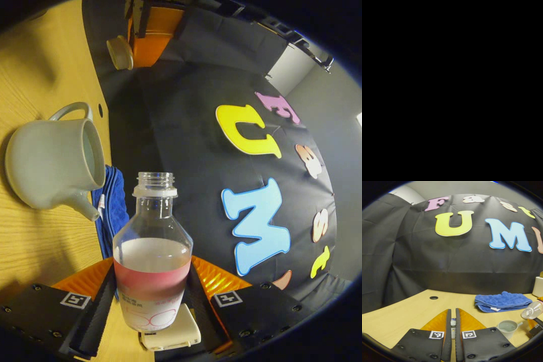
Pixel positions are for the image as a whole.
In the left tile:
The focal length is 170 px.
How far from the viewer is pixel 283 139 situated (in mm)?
735

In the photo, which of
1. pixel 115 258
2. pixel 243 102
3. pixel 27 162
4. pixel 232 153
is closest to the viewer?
pixel 27 162

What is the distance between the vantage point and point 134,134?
21.21 inches

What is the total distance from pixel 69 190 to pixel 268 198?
65.9cm

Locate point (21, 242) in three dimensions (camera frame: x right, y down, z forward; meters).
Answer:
(-0.109, 0.051, 0.062)

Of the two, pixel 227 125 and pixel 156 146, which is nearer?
pixel 156 146

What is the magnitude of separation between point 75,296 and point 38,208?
0.246 ft

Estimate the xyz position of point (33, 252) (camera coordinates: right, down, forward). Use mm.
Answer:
(-109, 64, 71)

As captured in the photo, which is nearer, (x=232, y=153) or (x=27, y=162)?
(x=27, y=162)

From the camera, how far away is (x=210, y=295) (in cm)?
7.2

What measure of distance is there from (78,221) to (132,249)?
0.139 m

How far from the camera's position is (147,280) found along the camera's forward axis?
0.088m

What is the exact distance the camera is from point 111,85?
569 millimetres

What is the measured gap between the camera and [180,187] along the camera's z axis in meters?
0.524

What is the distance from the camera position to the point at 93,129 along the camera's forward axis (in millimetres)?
118

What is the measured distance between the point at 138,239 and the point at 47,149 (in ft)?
0.302

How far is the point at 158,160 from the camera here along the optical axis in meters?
0.536
